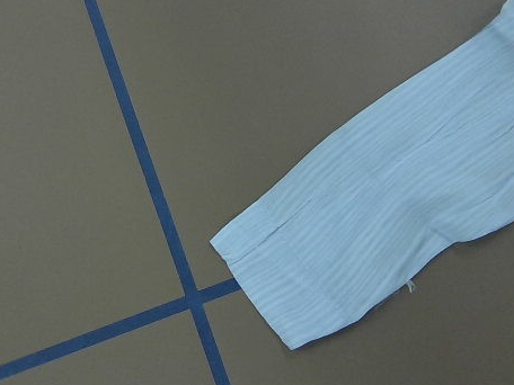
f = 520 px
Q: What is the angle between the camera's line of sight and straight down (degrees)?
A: 8 deg
